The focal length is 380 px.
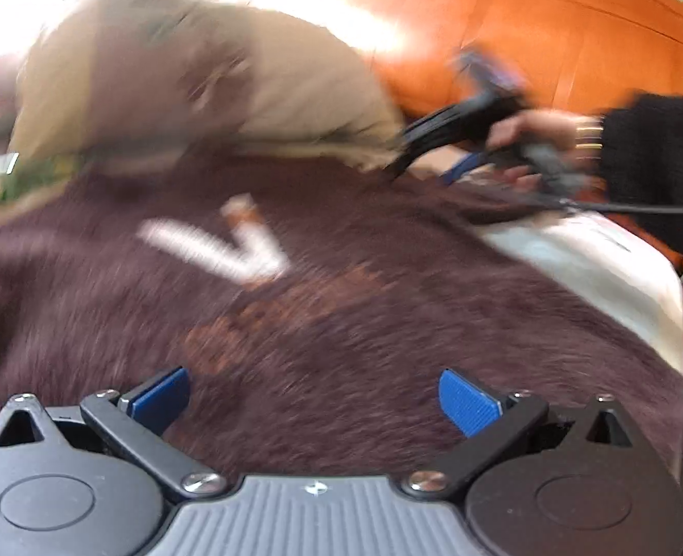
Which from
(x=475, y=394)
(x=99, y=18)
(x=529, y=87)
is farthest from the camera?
(x=529, y=87)

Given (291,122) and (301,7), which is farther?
(301,7)

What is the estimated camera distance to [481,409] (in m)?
0.103

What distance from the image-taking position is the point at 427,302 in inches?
10.02

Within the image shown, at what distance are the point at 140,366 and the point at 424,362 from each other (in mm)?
149

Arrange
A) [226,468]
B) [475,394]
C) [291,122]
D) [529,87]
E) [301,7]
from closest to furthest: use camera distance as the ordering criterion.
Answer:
[475,394] → [226,468] → [291,122] → [529,87] → [301,7]

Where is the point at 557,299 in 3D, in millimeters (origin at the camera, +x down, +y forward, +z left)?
(19, 294, -187)

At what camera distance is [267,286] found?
0.241 m

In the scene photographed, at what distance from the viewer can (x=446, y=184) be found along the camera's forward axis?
49.6cm

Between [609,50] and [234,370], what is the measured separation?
36.45 inches

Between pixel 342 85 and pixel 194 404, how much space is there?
575 millimetres

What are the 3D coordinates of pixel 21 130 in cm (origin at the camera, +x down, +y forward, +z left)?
(-18.6, 32.8, 40.0)

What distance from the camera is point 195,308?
0.688 feet

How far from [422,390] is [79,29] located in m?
0.572

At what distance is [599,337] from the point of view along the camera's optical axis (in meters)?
0.263

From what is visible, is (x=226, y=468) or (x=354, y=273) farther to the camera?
(x=354, y=273)

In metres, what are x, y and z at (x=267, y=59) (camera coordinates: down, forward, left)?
(-0.327, 0.498, 0.107)

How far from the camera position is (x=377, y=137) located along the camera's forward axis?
664 mm

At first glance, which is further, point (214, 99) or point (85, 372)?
point (214, 99)

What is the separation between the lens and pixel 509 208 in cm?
46.5

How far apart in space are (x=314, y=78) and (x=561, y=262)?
44.9 cm

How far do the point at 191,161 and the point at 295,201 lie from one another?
0.134 metres

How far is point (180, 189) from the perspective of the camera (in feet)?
1.113
